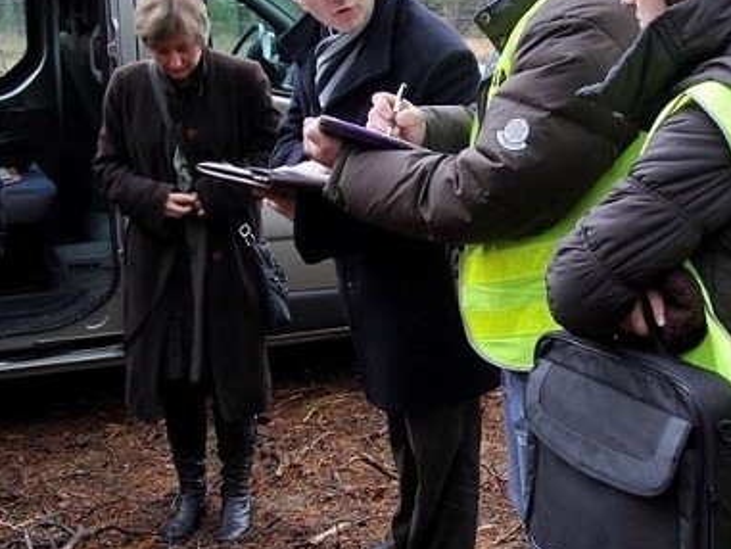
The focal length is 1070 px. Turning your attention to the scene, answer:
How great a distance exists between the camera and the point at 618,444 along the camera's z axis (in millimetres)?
1709

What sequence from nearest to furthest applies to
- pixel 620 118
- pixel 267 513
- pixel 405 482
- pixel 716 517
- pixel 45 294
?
pixel 716 517 → pixel 620 118 → pixel 405 482 → pixel 267 513 → pixel 45 294

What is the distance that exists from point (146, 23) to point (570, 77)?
1.81m

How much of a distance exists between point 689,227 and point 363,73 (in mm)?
1241

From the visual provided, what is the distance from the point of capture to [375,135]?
2.21 meters

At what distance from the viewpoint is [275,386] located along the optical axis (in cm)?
532

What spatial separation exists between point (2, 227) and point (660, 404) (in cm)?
252

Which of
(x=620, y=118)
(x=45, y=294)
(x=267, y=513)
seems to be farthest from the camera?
(x=45, y=294)

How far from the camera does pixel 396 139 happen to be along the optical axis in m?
2.26

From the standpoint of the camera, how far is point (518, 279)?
2.20 metres

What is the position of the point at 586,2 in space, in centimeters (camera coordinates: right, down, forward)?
(42, -52, 202)

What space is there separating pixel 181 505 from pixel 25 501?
74 centimetres

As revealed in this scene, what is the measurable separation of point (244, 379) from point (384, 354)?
973 millimetres

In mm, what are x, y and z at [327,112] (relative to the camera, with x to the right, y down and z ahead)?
(-100, -424, 2777)

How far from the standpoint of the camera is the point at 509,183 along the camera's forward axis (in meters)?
2.00

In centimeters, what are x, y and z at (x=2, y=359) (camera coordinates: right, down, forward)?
(-151, 36, 444)

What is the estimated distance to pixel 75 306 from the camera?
467 centimetres

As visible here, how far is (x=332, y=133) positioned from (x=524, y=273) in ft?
1.62

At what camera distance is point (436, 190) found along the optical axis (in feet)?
6.83

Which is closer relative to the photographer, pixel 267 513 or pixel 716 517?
pixel 716 517

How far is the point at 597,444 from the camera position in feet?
5.73

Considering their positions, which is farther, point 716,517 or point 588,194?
point 588,194

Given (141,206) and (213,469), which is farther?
(213,469)
